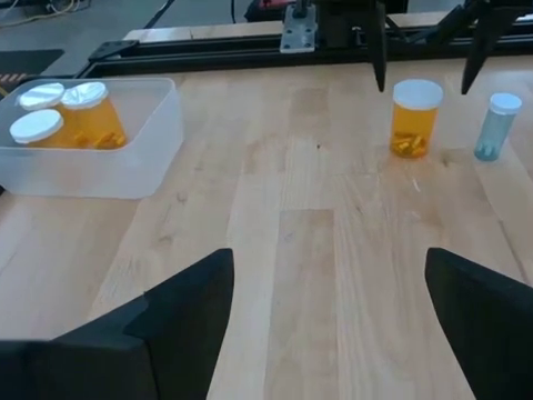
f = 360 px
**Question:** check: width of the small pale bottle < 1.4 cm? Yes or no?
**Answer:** No

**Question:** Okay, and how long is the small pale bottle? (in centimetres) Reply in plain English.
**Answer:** That's around 6.5 cm.

